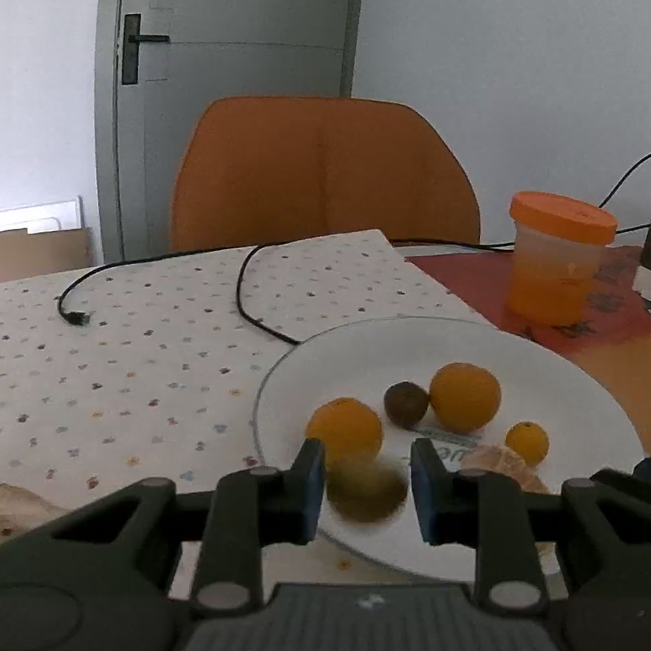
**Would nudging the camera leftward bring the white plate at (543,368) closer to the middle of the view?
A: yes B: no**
B

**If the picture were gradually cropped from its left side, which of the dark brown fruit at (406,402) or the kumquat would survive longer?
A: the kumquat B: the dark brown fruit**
A

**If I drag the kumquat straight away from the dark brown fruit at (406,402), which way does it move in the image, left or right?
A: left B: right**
B

